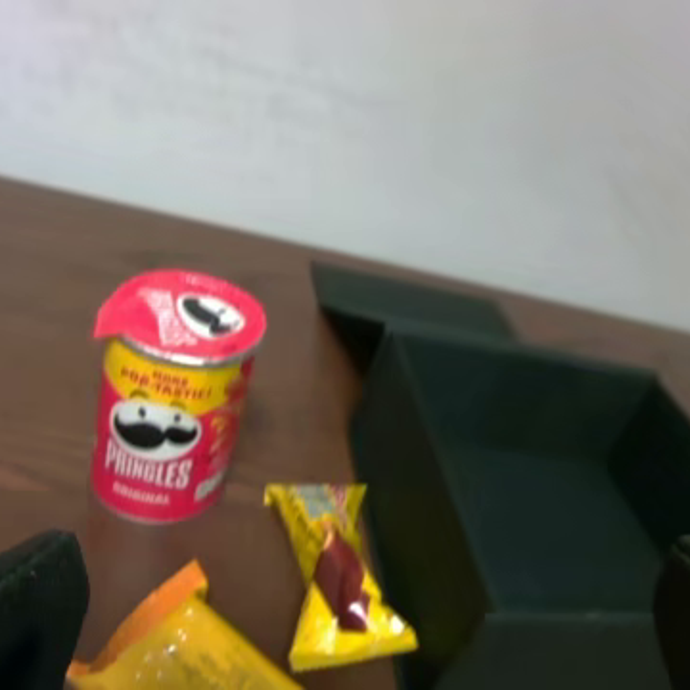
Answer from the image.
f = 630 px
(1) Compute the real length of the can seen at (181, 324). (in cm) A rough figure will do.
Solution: It's 12 cm long.
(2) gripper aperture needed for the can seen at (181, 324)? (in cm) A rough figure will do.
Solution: Maybe 6 cm.
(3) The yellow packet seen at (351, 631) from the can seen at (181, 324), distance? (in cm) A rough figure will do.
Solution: The distance is about 15 cm.
